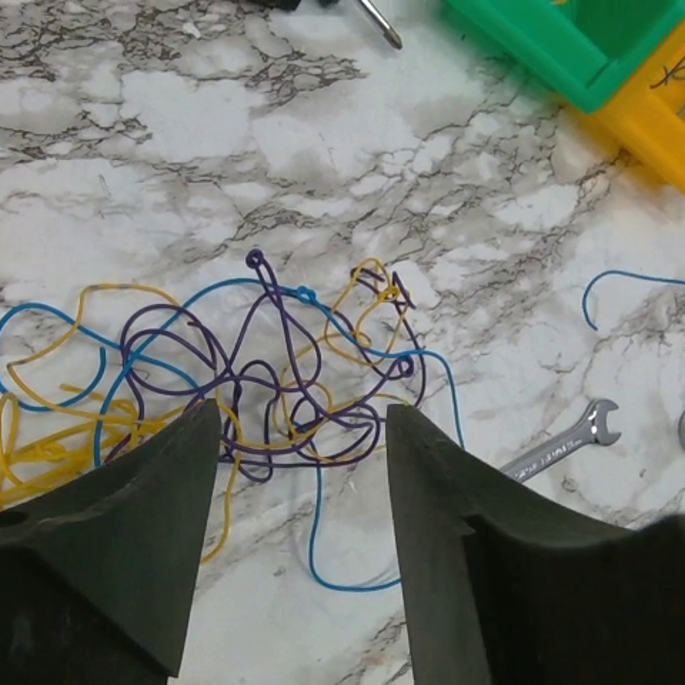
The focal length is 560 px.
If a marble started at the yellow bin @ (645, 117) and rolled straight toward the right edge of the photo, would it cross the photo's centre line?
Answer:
no
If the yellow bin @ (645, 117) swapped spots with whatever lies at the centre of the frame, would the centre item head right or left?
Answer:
right
